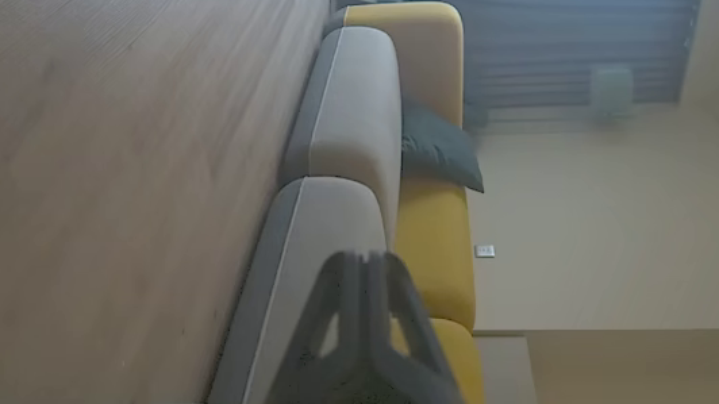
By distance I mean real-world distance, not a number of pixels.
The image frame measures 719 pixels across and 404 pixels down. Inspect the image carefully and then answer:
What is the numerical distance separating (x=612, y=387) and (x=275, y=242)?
1.913 meters

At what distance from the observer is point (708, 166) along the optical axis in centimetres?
371.3

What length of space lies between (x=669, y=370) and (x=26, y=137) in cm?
282.7

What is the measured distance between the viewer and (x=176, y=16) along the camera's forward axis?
53.03 inches

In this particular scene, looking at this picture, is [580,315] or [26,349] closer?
[26,349]

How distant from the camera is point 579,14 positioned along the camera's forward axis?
12.973 ft

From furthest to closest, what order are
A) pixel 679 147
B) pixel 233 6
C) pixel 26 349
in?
pixel 679 147 → pixel 233 6 → pixel 26 349

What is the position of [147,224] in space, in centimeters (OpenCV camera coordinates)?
(-38.0, 4.1, 120.0)

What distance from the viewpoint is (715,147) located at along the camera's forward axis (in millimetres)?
3884

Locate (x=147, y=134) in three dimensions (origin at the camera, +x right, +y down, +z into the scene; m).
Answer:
(-0.383, -0.122, 1.207)

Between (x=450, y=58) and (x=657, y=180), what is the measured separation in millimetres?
1410

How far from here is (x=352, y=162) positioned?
212.0cm

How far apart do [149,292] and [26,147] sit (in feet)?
1.394

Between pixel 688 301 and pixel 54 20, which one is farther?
pixel 688 301

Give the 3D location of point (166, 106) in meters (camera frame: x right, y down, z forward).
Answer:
(-0.376, -0.187, 1.298)

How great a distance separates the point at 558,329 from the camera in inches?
107.96

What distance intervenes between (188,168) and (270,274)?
1.250 ft

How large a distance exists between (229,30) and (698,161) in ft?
10.136

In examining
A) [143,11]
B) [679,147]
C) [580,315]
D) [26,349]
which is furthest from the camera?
[679,147]

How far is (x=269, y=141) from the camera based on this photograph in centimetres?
206.7

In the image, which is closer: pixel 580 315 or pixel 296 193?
pixel 296 193

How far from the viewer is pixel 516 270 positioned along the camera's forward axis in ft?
9.910

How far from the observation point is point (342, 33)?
2.920 metres
